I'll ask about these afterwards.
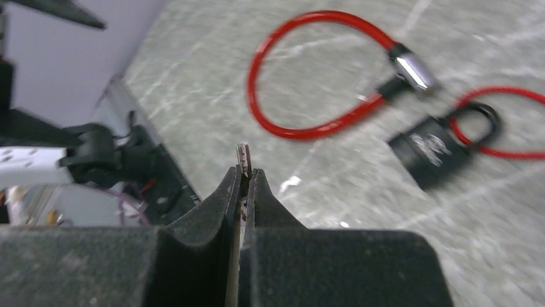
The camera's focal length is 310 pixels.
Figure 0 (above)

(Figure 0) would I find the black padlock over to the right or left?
right
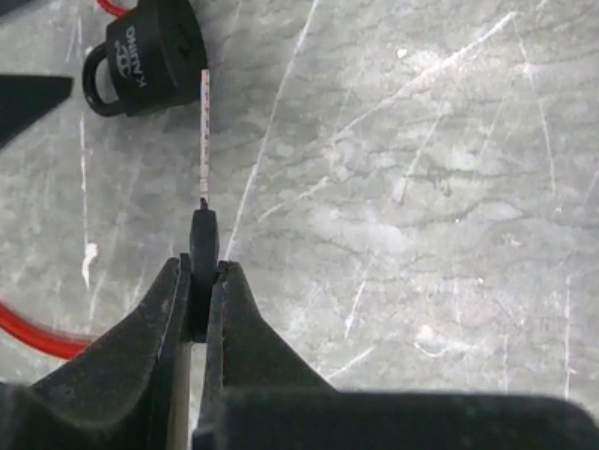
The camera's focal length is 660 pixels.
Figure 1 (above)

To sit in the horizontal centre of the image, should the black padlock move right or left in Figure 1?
right
